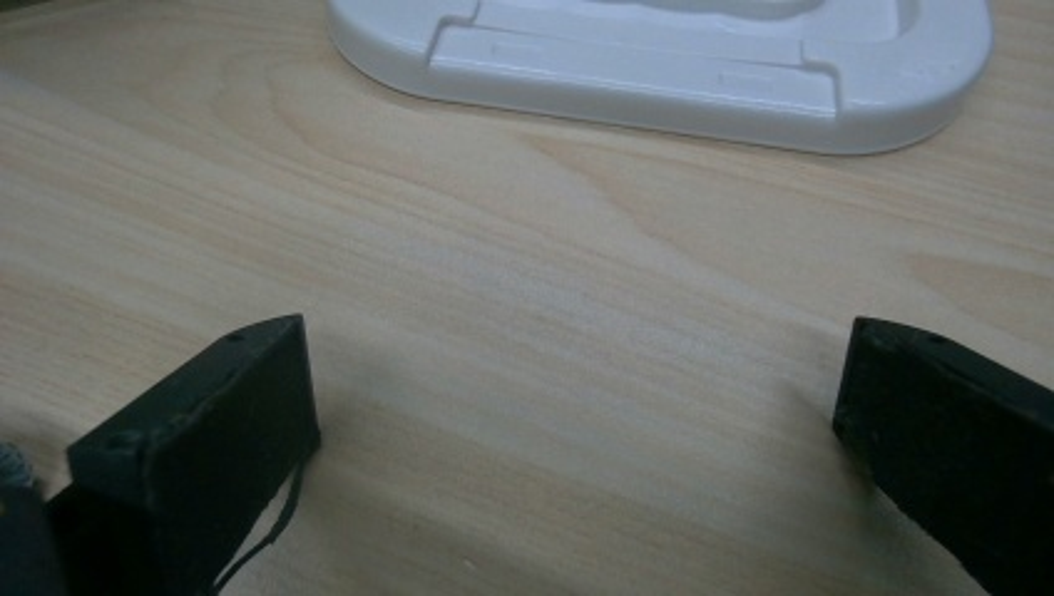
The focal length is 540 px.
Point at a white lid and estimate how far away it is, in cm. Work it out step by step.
Pixel: (672, 63)
Endpoints: (369, 76), (978, 76)
Size in pixels = 978 - 369 = 609 px
Physical size ≈ 14.2 cm
Distance = focal length * physical size / size in pixels = 540 * 14.2 / 609 = 12.6 cm
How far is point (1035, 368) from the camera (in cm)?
10.2
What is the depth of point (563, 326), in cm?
10.6
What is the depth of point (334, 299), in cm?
10.9
